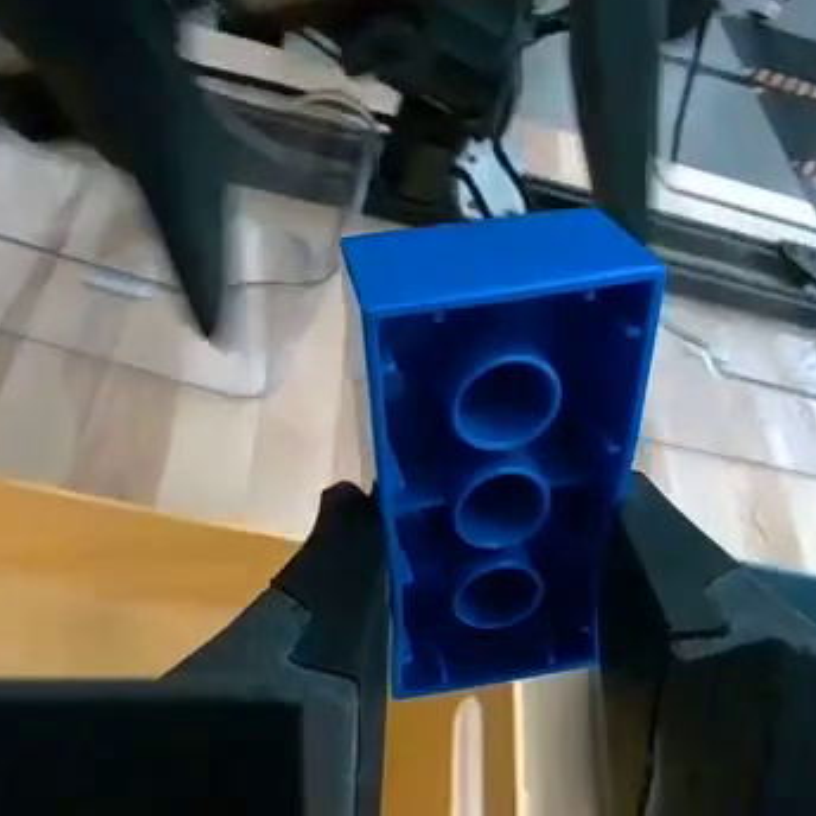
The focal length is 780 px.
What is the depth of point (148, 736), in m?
0.036
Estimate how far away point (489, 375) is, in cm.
8.7
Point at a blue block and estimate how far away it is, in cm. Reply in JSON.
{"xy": [504, 437], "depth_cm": 8.4}
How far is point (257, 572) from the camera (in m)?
0.328
